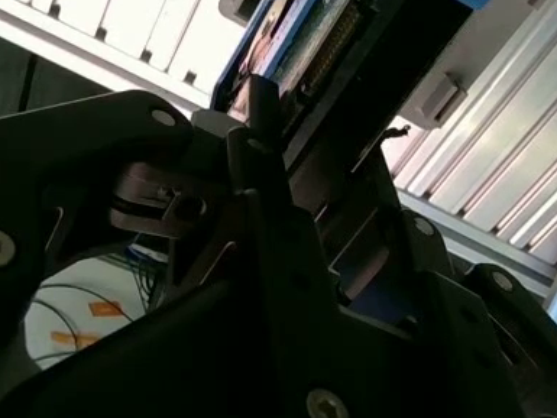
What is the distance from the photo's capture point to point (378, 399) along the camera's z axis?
0.079m

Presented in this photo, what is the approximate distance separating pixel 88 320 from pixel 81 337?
0.253 ft

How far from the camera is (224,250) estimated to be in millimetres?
100

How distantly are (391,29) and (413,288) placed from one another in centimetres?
5.8

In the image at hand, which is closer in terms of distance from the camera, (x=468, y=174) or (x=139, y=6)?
(x=139, y=6)

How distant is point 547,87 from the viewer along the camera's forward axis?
1.520ft

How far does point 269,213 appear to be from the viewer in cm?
9.8

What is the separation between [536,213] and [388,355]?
0.498 m

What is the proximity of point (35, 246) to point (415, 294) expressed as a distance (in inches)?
2.57

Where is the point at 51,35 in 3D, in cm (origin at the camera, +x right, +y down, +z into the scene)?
(-18.7, -14.3, 45.8)

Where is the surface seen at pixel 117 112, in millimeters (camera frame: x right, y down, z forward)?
(-30, -18, 106)

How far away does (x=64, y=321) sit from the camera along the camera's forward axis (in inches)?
61.37

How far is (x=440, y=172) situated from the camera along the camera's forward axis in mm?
512

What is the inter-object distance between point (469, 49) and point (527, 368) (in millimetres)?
378

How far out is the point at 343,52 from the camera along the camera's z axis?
0.137 meters

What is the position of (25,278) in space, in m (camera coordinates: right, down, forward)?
(-0.031, 0.009, 0.070)

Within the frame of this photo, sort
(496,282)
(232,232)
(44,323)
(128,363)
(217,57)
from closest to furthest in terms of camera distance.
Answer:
(128,363), (232,232), (496,282), (217,57), (44,323)

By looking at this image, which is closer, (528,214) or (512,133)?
(512,133)

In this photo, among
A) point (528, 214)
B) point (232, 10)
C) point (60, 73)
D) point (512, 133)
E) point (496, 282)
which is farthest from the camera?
point (60, 73)

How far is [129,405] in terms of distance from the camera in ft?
0.213

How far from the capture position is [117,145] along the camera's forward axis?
10.0cm

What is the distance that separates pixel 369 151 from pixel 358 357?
0.073m
